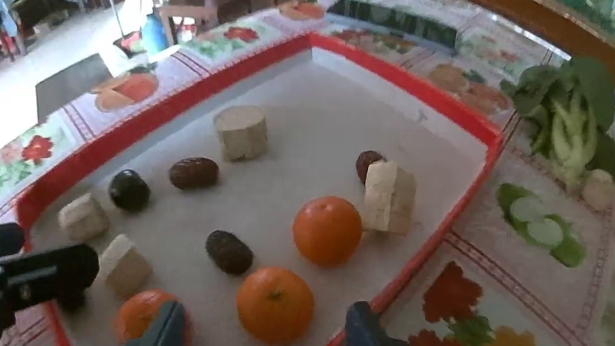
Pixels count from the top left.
The orange at <327, 228> is the target; the vertical direction the red-rimmed tray at <331, 102> needs to travel in the image is down.
toward the red-rimmed tray at <331, 102>, the camera-relative depth direction for the orange at <327, 228>: farther
